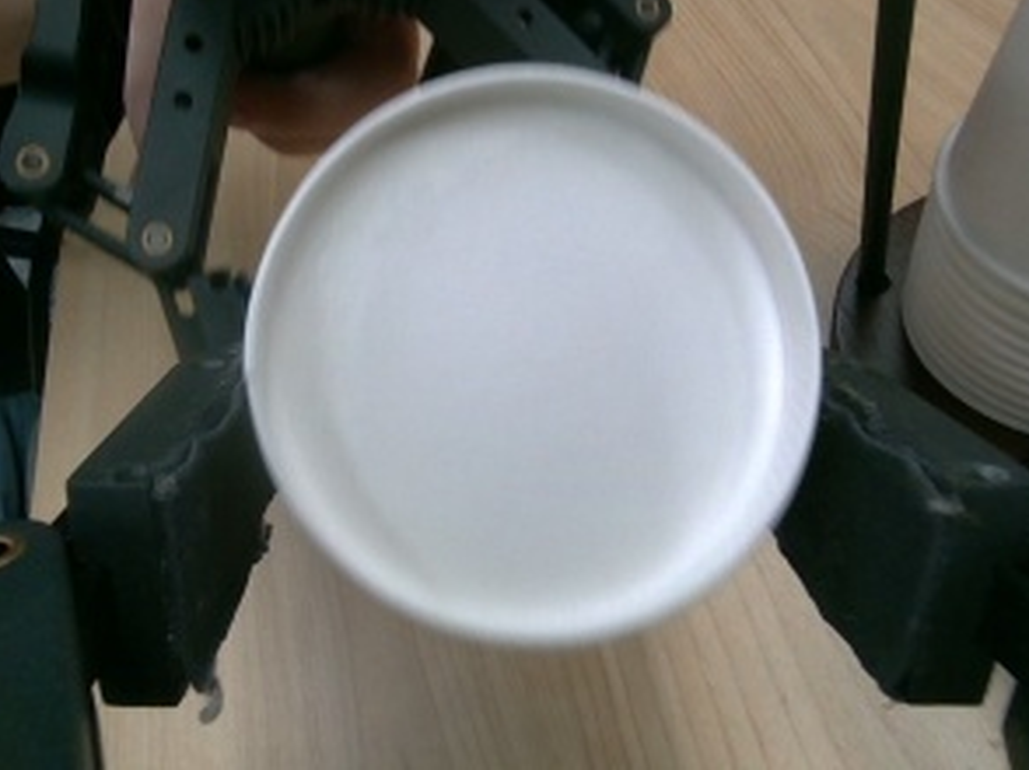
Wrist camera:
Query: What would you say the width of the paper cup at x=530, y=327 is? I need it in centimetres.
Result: From the image, the width of the paper cup at x=530, y=327 is estimated at 5.8 cm.
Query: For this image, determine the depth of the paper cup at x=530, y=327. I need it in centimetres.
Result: In camera coordinates, the paper cup at x=530, y=327 has a depth of 7.6 cm.
